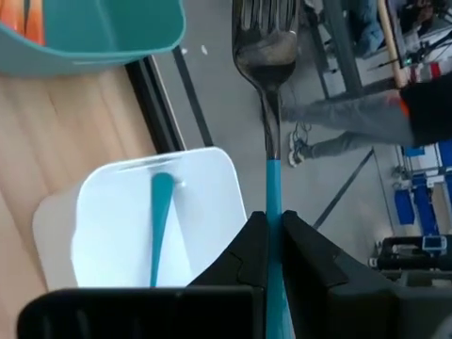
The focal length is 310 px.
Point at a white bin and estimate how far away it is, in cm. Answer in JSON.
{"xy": [119, 217], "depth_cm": 25.4}
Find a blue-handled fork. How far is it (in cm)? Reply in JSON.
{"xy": [266, 56], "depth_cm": 11.1}
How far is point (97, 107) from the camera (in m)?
0.258
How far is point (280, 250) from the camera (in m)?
0.094
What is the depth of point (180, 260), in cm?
29.5
